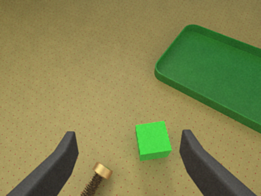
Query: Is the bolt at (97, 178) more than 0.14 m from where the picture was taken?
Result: yes
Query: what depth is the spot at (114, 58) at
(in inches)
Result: 13.3 in
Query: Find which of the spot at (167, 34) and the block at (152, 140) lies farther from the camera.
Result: the spot at (167, 34)
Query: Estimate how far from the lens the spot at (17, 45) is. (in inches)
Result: 14.3 in
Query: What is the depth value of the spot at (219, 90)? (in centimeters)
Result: 29.0 cm
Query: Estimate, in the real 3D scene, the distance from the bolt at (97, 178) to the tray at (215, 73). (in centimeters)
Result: 25.4 cm
